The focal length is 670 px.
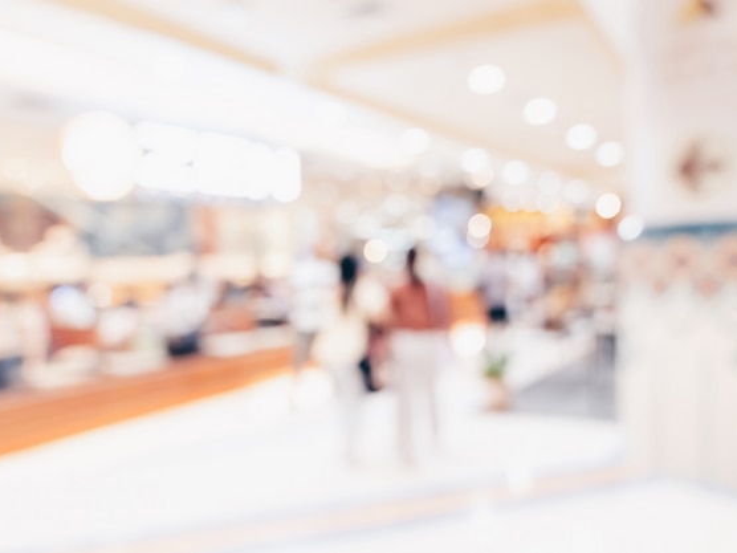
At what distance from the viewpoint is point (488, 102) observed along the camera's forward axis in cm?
834

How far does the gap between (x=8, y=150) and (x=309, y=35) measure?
4735 mm

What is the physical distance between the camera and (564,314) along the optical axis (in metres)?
11.0

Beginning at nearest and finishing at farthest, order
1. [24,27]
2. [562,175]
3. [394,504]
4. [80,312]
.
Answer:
1. [394,504]
2. [24,27]
3. [80,312]
4. [562,175]

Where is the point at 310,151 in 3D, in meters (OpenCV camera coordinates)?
(-0.91, -1.97, 10.59)

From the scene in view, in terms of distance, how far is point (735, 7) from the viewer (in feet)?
8.47

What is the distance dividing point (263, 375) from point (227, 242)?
177 inches

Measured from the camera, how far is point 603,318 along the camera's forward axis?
7.60m

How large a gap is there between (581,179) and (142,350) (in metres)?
12.6

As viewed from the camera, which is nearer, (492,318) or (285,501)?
(285,501)

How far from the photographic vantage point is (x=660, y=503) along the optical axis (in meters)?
2.61

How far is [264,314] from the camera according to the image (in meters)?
9.79

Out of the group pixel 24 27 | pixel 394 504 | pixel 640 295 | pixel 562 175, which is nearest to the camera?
pixel 640 295

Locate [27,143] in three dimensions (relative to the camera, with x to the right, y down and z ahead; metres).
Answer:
(-4.31, -1.68, 8.55)

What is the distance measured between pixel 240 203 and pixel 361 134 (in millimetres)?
3269

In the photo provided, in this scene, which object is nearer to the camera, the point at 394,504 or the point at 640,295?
the point at 640,295

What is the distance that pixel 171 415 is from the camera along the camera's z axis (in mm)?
6634

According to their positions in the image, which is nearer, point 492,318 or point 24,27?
point 24,27

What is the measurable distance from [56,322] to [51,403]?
4.58 ft

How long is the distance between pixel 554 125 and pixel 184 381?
21.6 feet

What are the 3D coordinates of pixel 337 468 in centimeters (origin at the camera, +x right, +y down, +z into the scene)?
(-22, 138, 479)

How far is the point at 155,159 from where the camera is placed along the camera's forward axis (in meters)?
8.03

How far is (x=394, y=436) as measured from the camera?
18.8ft
